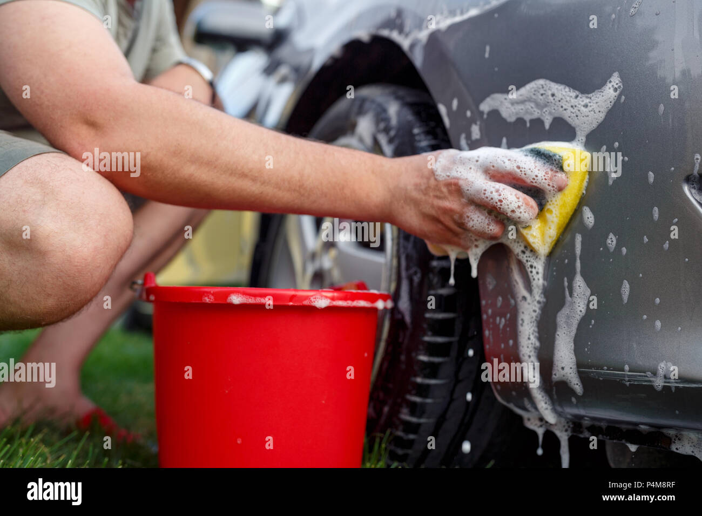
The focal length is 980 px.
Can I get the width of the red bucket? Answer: 0.9 feet.
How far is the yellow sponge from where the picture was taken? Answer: 3.7 feet.
